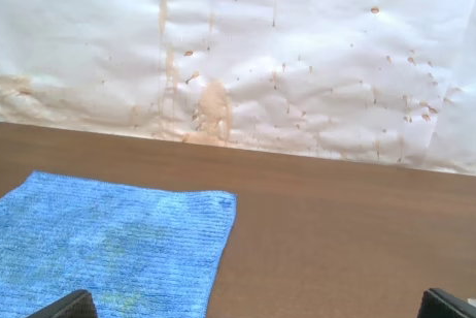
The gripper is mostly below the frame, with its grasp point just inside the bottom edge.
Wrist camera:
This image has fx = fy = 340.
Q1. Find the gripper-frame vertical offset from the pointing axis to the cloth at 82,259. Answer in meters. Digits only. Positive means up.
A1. -0.144

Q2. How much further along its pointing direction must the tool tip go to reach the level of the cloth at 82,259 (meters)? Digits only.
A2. 0.189

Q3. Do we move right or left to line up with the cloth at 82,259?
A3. left

